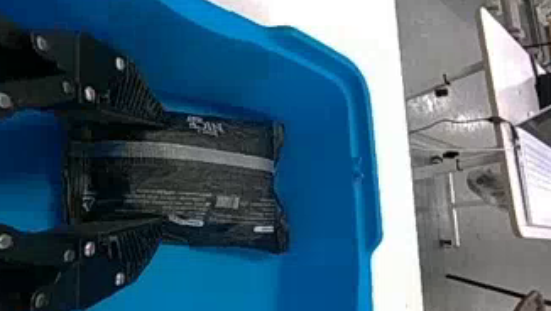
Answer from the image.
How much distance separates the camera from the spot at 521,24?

about 157.3 in

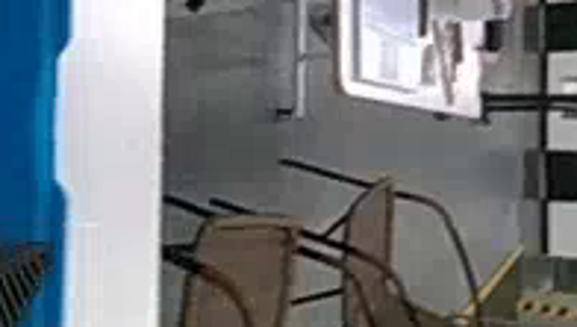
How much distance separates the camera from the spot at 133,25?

about 20.8 in

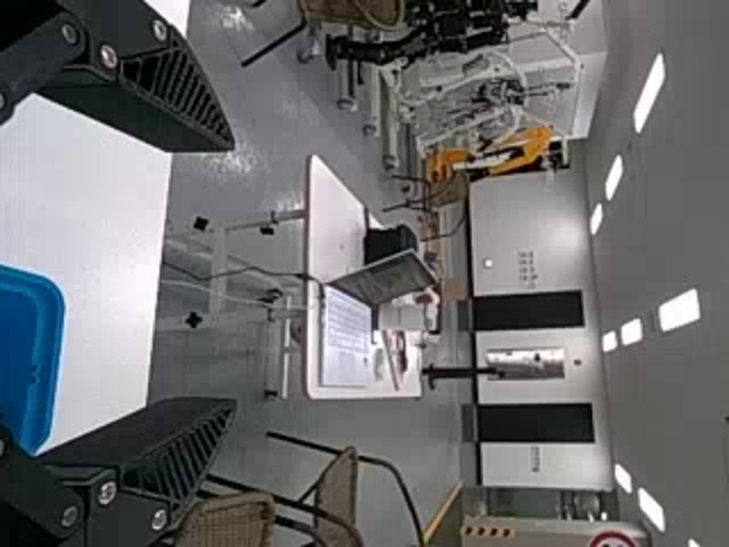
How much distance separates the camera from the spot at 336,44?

about 131.6 in

